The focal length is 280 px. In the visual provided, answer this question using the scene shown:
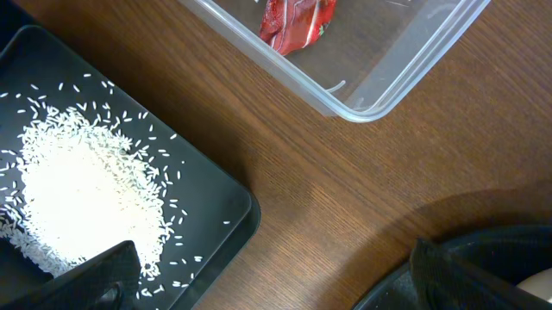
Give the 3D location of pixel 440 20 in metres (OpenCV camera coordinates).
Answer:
(0.144, -0.119, 0.243)

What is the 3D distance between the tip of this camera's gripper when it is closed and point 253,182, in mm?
156

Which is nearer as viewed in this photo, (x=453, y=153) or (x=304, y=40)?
(x=304, y=40)

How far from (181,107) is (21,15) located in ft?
0.49

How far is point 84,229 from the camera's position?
0.804 feet

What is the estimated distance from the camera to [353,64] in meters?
0.24

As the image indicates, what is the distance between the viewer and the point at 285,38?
0.22 meters

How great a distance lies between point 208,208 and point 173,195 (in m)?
0.03

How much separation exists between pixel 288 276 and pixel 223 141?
135 mm

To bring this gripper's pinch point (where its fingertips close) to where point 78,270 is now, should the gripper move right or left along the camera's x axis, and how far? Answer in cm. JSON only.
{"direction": "left", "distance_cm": 5.0}

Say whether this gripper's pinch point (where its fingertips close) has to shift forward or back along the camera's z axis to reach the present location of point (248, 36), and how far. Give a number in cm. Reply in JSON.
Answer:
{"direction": "forward", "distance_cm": 5.6}

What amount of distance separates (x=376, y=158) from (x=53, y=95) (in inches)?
11.25

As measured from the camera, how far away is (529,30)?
0.811 ft

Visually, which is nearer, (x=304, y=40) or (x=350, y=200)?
(x=304, y=40)

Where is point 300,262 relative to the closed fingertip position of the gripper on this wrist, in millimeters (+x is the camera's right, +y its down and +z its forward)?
(22, 63, 158)

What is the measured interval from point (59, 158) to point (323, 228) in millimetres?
239

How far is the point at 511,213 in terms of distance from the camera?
253mm

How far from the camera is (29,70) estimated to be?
0.772 feet

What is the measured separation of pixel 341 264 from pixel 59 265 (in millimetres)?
252

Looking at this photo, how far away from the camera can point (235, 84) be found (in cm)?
24.6

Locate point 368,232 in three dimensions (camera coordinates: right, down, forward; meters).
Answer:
(0.083, 0.069, 0.253)

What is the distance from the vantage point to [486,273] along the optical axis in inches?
2.68

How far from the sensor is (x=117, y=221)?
9.63 inches

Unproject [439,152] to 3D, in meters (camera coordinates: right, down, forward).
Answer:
(0.146, -0.003, 0.250)
